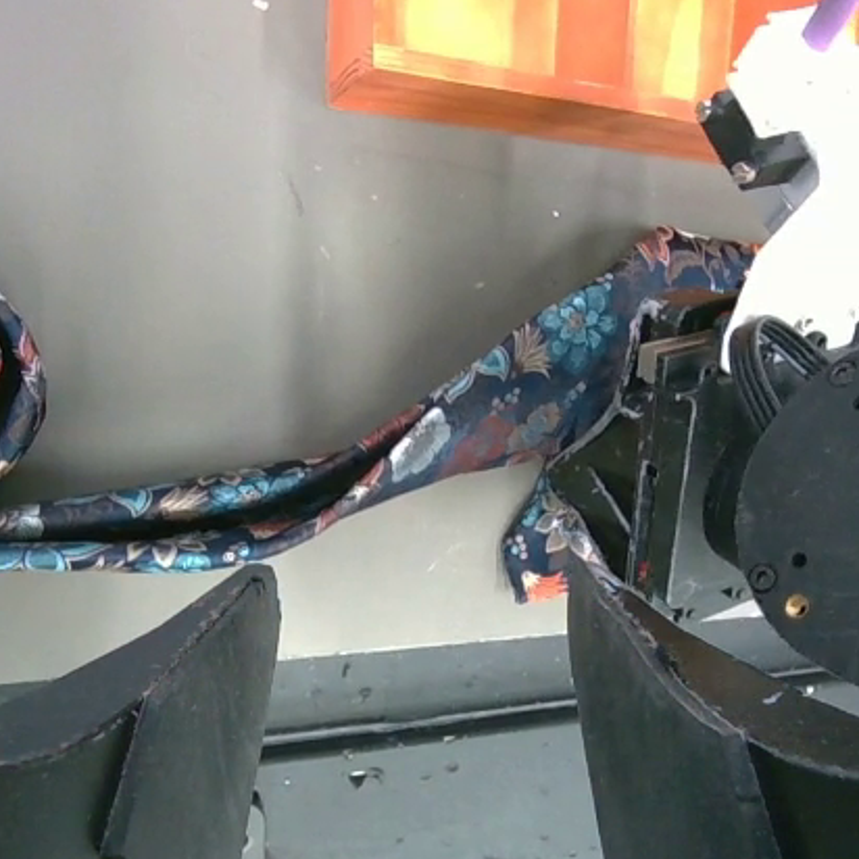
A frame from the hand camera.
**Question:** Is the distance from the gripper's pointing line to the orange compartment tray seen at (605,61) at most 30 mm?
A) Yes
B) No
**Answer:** B) No

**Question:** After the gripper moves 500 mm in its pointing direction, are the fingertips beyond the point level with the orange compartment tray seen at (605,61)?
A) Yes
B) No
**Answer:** A) Yes

